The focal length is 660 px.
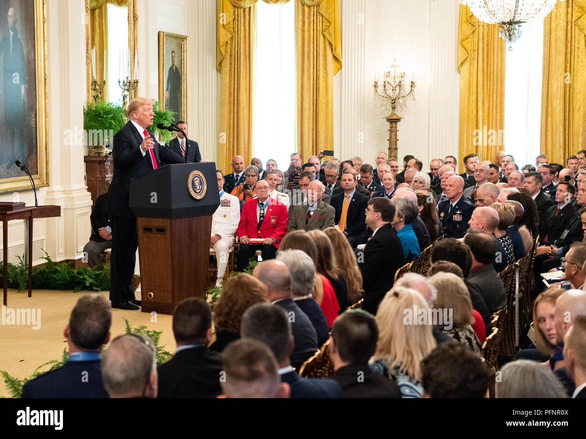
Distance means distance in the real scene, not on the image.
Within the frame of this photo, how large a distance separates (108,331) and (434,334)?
4.67ft

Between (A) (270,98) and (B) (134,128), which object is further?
(A) (270,98)

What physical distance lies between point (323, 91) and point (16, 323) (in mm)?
9566

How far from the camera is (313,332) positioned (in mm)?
3295

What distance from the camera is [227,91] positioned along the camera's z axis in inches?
567

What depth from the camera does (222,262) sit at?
789 cm

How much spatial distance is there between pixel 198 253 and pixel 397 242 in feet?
5.61

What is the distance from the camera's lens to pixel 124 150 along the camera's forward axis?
5.57m

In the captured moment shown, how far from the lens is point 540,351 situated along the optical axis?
3.55m

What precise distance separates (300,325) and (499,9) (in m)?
8.11

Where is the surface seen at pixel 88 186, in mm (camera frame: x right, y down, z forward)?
(-3026, -492, 9786)

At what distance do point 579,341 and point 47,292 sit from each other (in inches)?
219

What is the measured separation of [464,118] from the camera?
44.5ft

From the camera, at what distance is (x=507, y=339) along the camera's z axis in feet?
16.5

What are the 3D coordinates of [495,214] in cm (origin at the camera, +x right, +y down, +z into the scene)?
(163, -4, 535)

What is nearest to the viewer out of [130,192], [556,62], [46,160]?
[130,192]

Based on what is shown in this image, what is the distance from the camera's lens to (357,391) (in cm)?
249

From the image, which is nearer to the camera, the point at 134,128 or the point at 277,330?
the point at 277,330

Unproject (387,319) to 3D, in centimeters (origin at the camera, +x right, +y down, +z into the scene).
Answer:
(39, 42, 277)

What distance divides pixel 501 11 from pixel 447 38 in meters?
3.72

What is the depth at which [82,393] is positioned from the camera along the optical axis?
2.54 m
